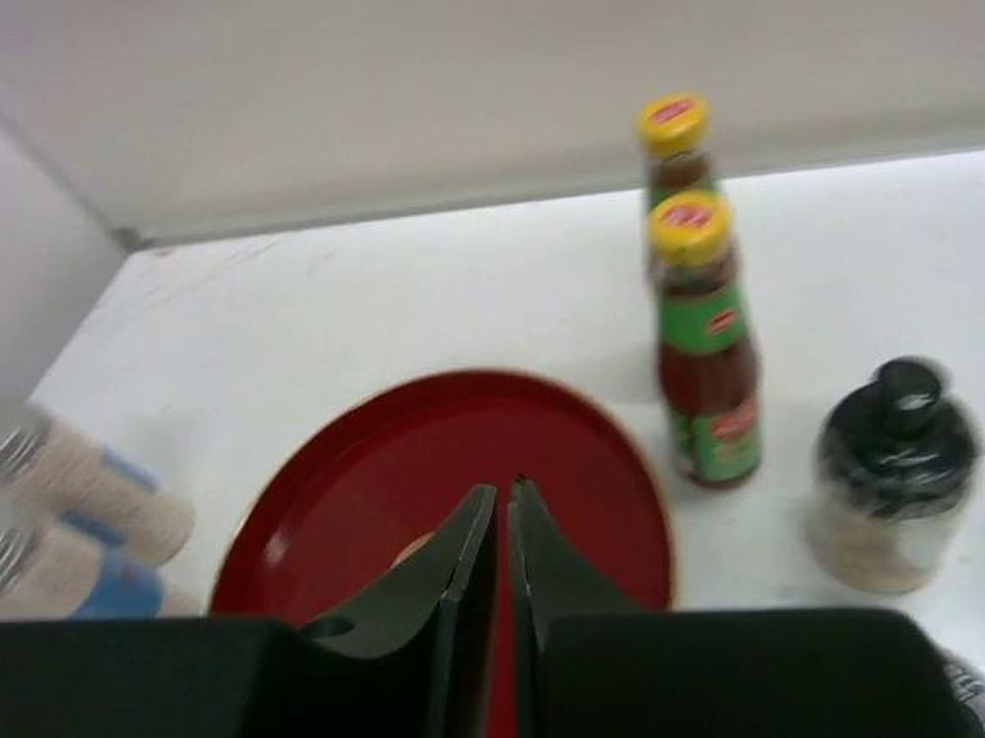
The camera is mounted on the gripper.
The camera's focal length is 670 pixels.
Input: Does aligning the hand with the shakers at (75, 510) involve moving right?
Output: No.
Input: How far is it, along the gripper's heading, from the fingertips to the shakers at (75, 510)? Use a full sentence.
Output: Along the tool axis, the shakers at (75, 510) sits beyond the tool tip by 14.9 centimetres.
